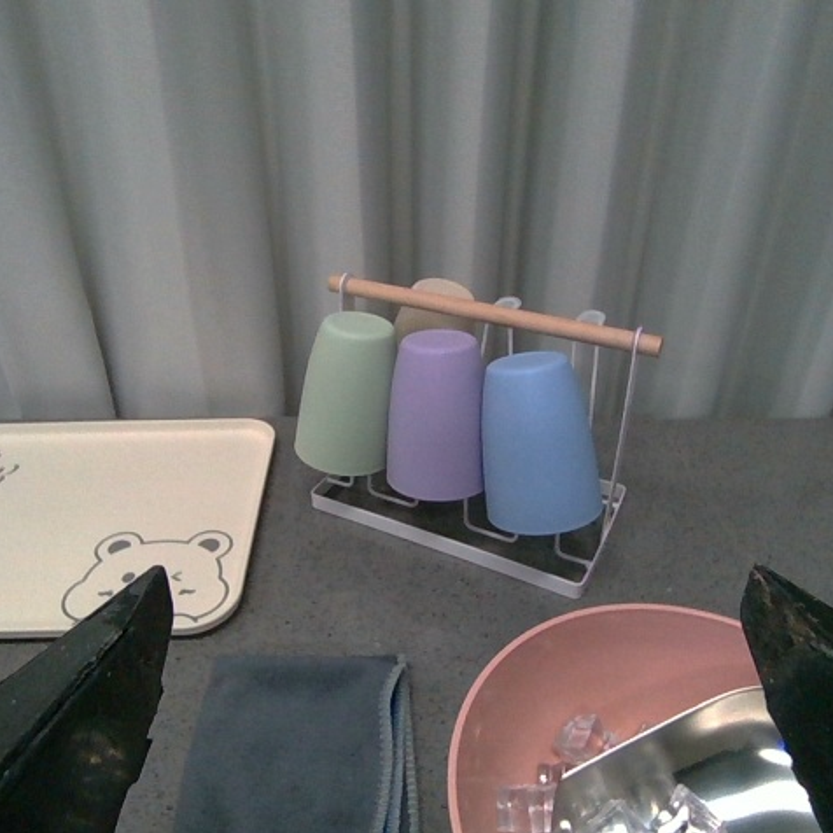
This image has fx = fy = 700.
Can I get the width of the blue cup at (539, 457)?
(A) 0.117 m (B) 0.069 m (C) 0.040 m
B
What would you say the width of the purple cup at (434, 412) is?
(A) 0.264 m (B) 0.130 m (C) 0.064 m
C
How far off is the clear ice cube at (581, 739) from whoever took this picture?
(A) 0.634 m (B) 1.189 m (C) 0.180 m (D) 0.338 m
D
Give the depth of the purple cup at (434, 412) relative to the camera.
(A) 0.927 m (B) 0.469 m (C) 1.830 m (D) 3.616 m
B
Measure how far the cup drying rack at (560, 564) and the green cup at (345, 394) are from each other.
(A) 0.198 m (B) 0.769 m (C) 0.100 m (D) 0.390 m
A
